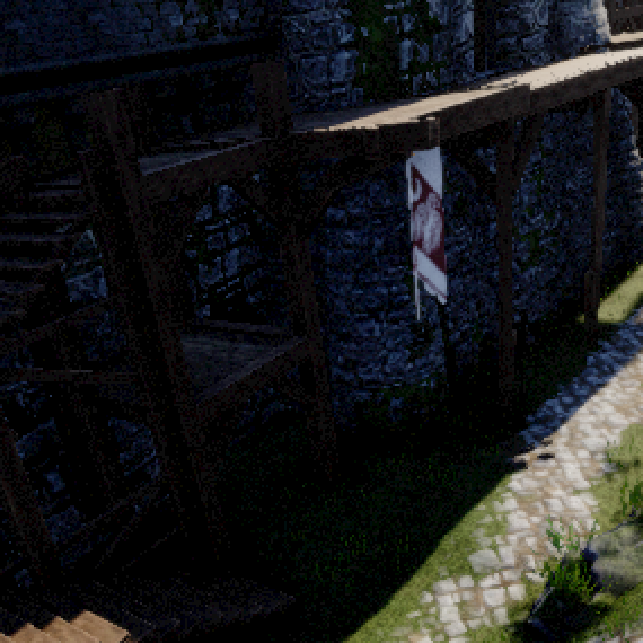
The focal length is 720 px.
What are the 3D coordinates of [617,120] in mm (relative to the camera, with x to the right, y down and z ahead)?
(7964, -5147, 21455)

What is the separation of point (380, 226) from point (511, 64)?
7658 mm

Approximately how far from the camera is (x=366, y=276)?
14.2 meters

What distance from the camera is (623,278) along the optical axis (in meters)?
21.4

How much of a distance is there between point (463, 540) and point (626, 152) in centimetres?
1465

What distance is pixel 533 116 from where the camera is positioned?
1375cm

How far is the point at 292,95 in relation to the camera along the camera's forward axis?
51.7ft

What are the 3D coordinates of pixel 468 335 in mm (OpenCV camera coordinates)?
(3211, 438, 16343)

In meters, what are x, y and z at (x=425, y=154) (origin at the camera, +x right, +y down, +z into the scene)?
(1.54, -2.37, 11.68)

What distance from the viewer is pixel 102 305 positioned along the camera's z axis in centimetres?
900

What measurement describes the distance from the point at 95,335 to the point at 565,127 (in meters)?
13.4

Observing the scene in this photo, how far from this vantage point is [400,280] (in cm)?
1420

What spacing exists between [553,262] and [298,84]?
824 centimetres

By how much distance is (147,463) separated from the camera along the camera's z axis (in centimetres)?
1404

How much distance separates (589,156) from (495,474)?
37.6 ft

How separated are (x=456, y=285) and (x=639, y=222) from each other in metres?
8.97

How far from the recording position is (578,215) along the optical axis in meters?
20.3

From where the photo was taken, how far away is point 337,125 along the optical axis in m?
11.5
